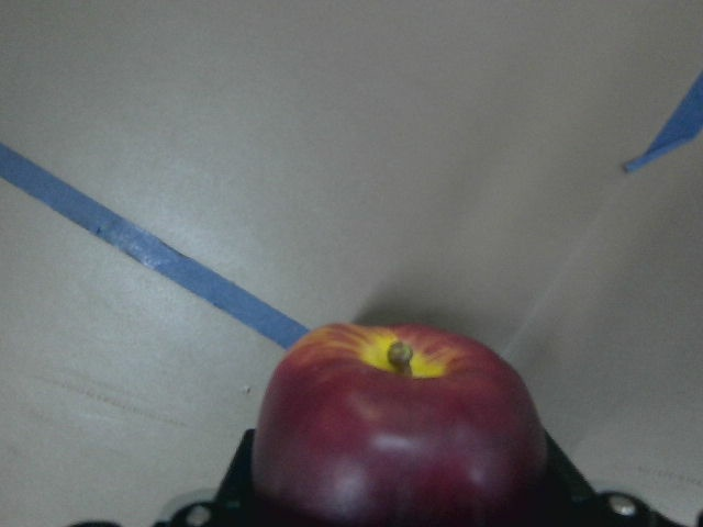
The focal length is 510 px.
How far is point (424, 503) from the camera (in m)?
0.107
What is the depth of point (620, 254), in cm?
15.8
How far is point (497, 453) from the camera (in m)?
0.112
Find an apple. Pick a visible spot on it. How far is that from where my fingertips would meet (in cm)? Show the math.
Where the fingertips would meet: at (391, 447), depth ≈ 16.0 cm
Apple: at (393, 425), depth ≈ 11.0 cm
Forward = object depth − fingertip depth = 11.0 − 16.0 = -5.0 cm
Right of the fingertips ≈ -0.3 cm
Down from the fingertips ≈ -2.3 cm
Straight-line distance = √(forward² + right² + down²) = √((-5.0)² + (-0.3)² + (-2.3)²) = 5.5 cm
